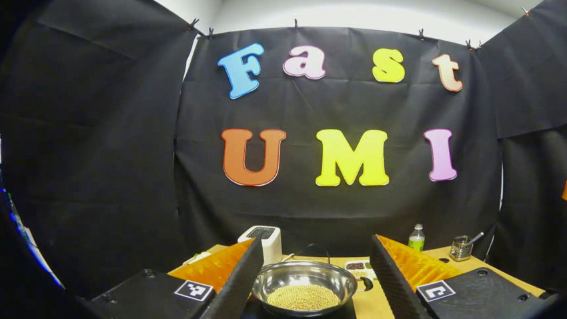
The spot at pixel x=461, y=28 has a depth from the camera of 101.9 centimeters.
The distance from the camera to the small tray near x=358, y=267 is 66.1 centimeters.
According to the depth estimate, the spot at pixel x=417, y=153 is 86.8 centimeters from the camera.
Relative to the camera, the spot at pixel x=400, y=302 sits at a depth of 6.8 centimeters.
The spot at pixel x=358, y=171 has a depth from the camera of 93.3 centimeters.
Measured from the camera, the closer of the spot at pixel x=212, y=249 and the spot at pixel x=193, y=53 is the spot at pixel x=212, y=249.
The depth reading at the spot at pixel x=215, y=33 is 122.1 centimeters.
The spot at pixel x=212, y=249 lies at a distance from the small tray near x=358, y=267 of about 60.0 centimeters.
